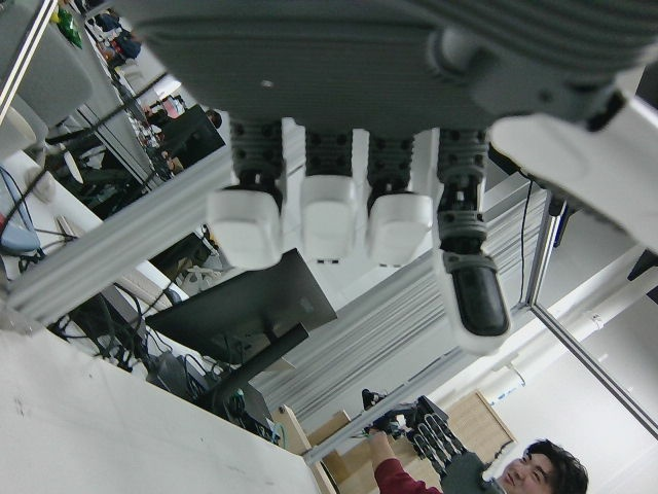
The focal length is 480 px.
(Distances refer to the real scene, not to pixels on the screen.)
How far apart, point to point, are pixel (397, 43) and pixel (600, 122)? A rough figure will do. 4 cm
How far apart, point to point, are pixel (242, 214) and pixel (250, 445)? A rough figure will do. 109 cm
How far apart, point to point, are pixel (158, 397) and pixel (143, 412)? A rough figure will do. 8 cm
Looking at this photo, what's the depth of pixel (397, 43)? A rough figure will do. 7 cm
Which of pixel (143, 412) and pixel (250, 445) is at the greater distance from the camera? pixel (250, 445)
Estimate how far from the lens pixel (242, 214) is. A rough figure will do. 12 cm
